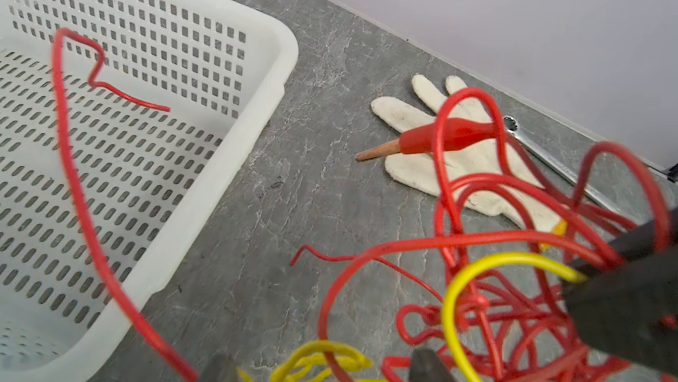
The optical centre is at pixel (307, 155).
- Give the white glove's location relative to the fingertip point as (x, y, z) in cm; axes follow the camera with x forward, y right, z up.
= 26.6, 8.8, 3.7
